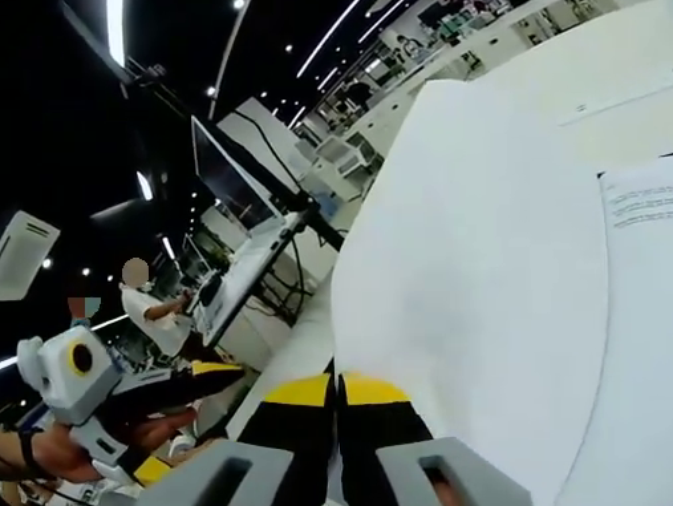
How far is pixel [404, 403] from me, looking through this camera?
About 8.3 centimeters from the camera.
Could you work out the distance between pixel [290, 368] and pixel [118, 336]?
562.4 centimeters
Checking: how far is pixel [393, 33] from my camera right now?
Depth: 431.5 centimeters.
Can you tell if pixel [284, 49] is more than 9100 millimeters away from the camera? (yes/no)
no
